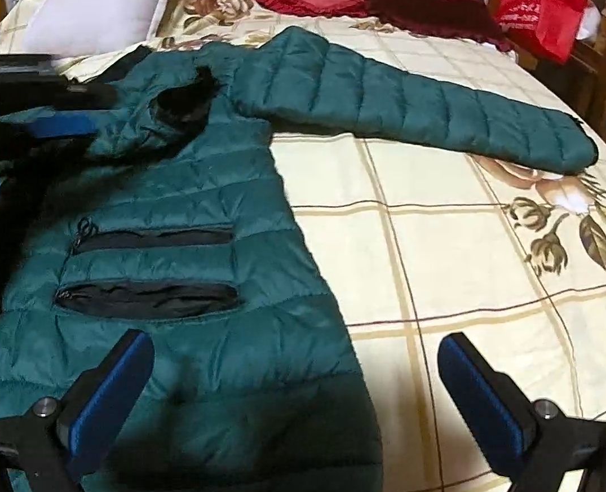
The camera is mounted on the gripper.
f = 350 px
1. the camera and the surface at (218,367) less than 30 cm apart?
Yes
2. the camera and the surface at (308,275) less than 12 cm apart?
No
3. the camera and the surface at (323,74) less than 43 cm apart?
Yes
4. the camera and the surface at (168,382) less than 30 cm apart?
Yes
